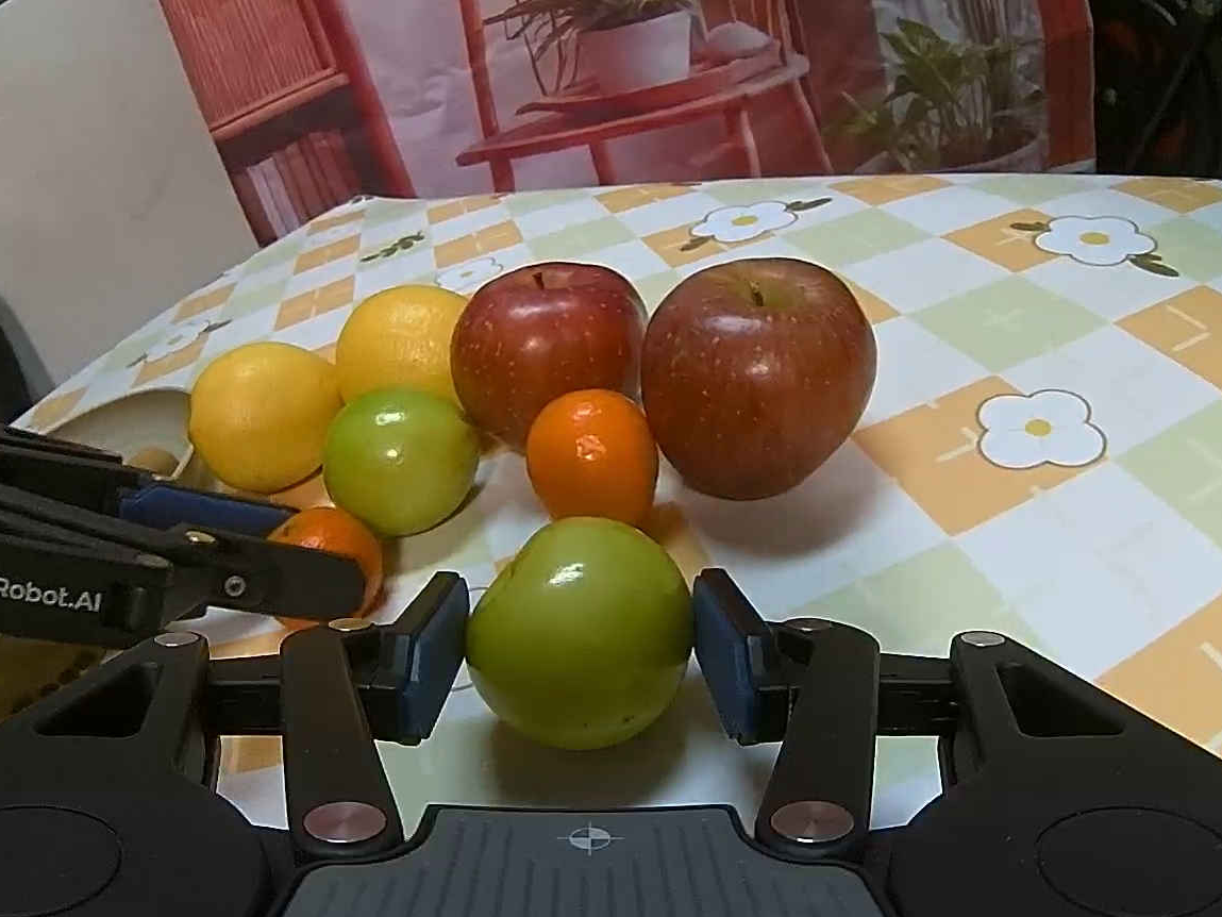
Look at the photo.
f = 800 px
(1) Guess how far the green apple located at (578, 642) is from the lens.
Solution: 12.3 cm
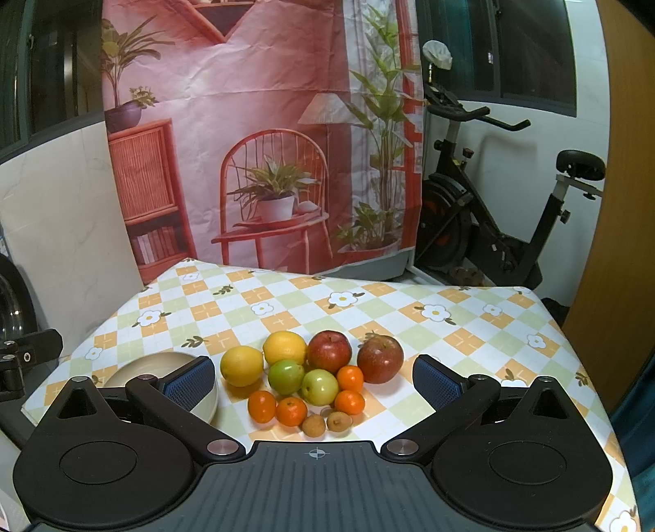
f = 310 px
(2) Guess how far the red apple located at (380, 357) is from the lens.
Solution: 37.6 cm
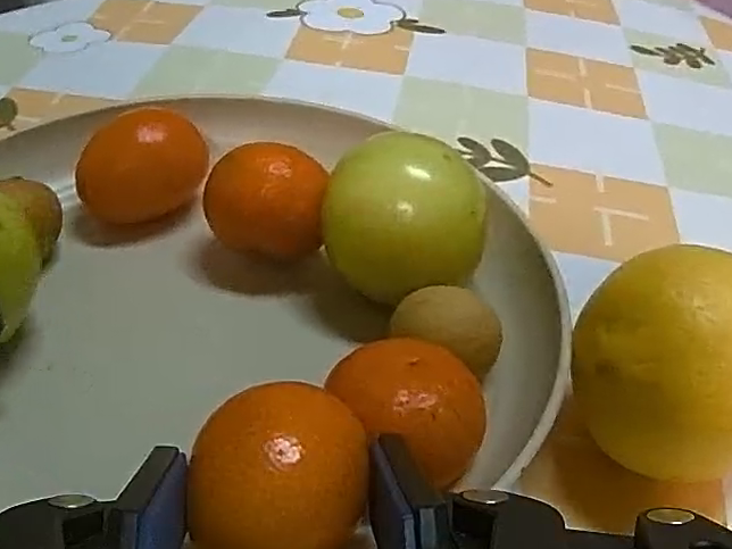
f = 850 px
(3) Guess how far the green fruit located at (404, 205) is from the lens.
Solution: 21.0 cm
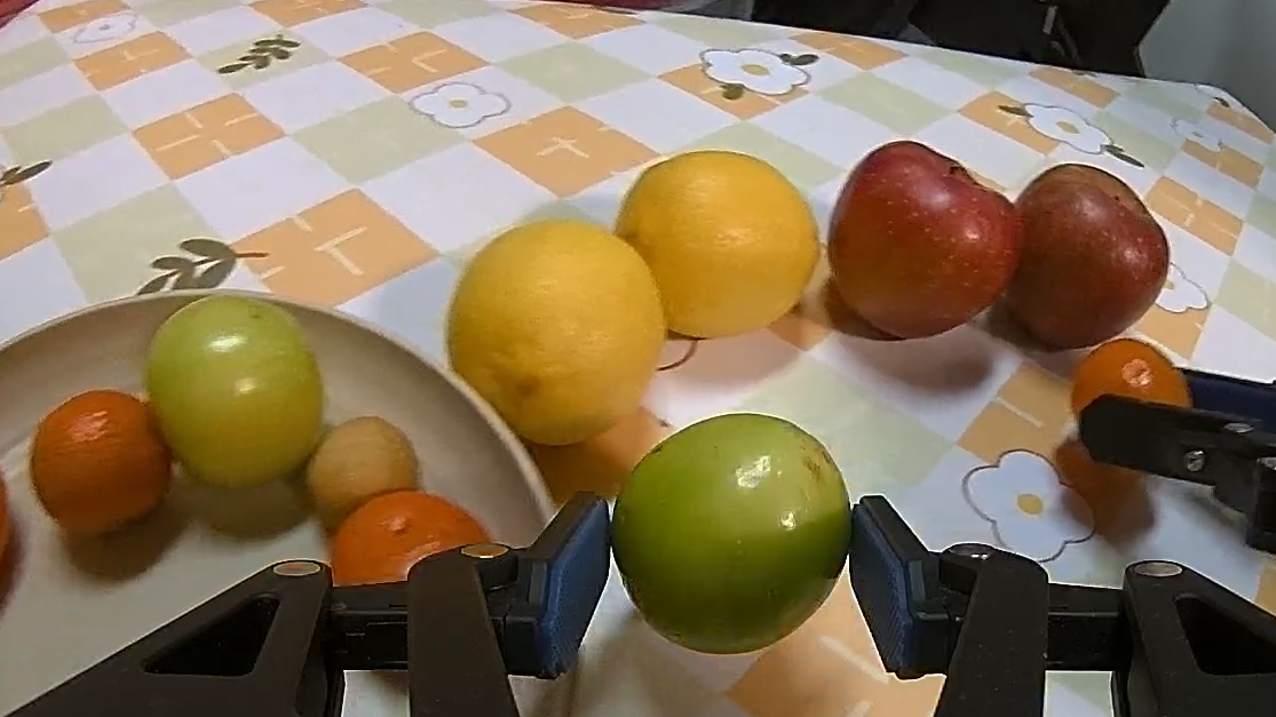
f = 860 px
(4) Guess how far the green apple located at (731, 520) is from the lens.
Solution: 13.5 cm
